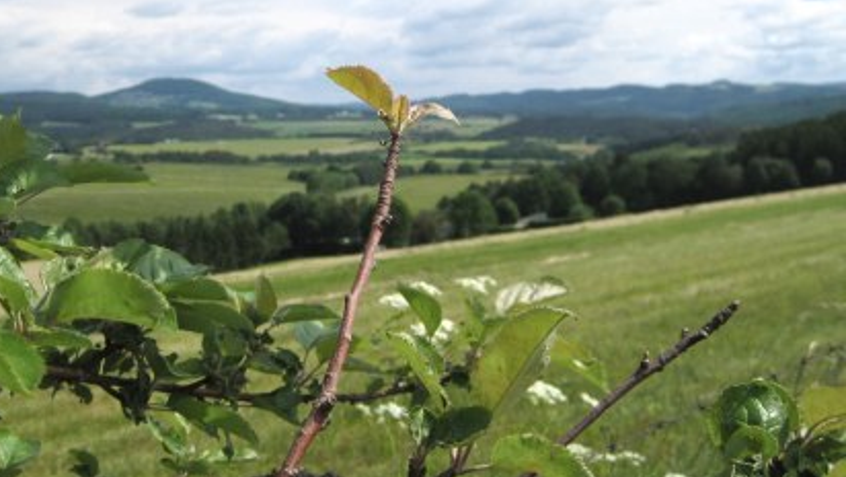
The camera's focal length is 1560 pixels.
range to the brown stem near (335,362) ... 815 millimetres.
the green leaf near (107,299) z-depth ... 814 millimetres.
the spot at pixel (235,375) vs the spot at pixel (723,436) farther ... The spot at pixel (235,375).
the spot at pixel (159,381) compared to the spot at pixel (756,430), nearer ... The spot at pixel (756,430).
